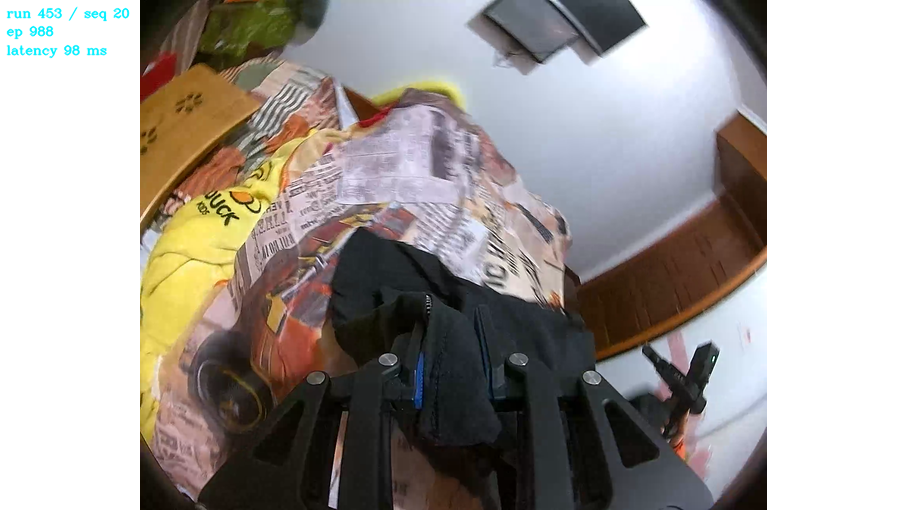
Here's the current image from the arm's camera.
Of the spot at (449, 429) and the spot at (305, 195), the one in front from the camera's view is the spot at (449, 429).
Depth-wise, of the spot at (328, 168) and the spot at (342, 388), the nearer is the spot at (342, 388).
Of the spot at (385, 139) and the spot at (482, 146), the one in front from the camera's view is the spot at (385, 139).
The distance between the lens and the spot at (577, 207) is 163.3 centimetres.
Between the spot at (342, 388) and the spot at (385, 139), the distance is 41.3 centimetres.
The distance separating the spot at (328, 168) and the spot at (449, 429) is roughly 40.2 centimetres.
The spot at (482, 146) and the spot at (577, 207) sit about 134.8 centimetres from each other.
